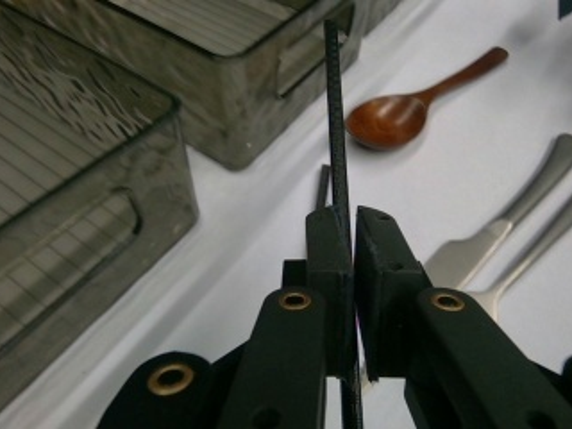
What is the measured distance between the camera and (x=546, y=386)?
0.161ft

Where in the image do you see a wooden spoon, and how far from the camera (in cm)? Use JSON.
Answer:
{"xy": [399, 115], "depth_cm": 24.3}

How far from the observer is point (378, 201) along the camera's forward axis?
8.93 inches

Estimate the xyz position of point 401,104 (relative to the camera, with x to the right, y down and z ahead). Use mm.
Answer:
(75, -72, 247)

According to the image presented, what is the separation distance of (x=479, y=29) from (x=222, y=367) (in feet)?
1.232

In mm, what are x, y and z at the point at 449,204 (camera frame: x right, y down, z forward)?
(99, -6, 227)

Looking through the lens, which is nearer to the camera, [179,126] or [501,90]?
[179,126]

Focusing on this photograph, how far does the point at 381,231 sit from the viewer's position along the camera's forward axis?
3.55 inches

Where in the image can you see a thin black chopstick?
[333, 108]

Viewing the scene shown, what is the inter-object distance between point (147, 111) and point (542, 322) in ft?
0.709

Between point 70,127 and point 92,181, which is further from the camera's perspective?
point 70,127

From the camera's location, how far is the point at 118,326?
0.184 meters

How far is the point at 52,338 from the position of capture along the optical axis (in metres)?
0.163

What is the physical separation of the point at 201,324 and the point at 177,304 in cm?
1.5

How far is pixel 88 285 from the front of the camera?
0.535 feet

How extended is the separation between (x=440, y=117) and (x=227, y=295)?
19.2 centimetres

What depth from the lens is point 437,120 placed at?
0.873 ft

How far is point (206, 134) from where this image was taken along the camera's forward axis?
220 mm
